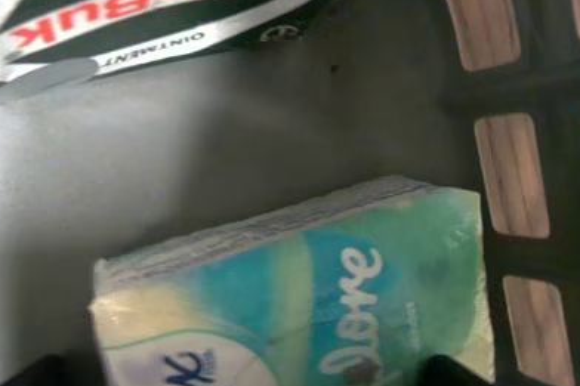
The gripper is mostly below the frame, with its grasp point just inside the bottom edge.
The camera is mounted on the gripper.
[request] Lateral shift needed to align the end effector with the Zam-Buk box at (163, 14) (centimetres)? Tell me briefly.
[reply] About 1.0 cm left.
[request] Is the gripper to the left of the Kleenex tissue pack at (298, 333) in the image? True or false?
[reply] true
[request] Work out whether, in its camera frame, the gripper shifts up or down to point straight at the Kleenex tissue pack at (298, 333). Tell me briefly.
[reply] That's a move up.
